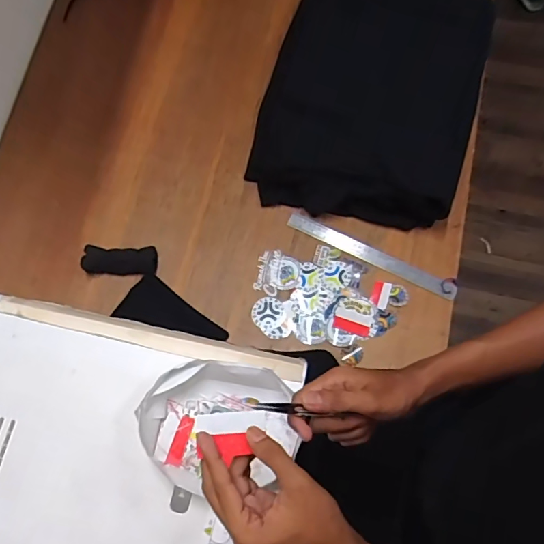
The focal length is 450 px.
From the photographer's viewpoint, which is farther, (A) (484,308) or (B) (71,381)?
(A) (484,308)

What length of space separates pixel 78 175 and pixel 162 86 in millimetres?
242

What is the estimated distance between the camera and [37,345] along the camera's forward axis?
2.029ft

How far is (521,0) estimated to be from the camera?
2.173 metres

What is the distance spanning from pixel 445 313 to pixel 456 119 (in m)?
0.812

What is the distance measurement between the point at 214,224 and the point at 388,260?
12.90 inches

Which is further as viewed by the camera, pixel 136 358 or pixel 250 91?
pixel 250 91

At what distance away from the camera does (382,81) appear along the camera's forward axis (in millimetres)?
1317

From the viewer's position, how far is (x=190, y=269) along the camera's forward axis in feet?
2.792

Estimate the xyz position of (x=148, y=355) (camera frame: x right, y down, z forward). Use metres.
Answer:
(-0.165, 0.118, 0.610)

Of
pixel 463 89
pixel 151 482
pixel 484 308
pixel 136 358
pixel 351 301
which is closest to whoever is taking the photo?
pixel 151 482

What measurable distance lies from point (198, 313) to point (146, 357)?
0.687ft

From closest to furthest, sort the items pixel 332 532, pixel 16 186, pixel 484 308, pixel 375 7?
pixel 332 532
pixel 16 186
pixel 375 7
pixel 484 308

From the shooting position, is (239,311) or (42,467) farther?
(239,311)

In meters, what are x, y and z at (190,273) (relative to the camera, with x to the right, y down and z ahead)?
(-0.146, 0.012, 0.847)

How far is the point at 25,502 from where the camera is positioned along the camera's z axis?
1.800ft

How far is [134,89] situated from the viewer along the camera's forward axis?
0.994 meters

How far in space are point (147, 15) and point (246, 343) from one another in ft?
2.408

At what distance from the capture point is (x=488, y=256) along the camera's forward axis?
168.1cm

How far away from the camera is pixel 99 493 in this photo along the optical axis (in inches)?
21.67

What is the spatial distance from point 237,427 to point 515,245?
64.58 inches

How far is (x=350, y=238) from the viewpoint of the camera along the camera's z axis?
0.853m

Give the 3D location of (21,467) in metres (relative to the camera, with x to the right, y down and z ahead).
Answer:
(-0.323, 0.255, 0.564)
